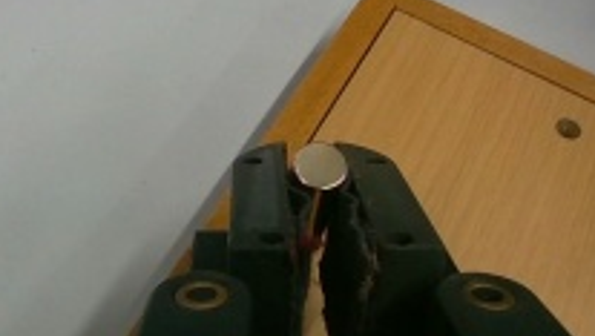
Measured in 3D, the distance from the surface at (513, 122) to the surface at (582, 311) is 5 cm.
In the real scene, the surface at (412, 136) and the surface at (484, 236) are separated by 3 cm, point to point.
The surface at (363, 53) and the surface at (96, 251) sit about 8 cm from each other.
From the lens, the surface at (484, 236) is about 13 cm away.
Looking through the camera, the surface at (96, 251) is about 14 cm away.
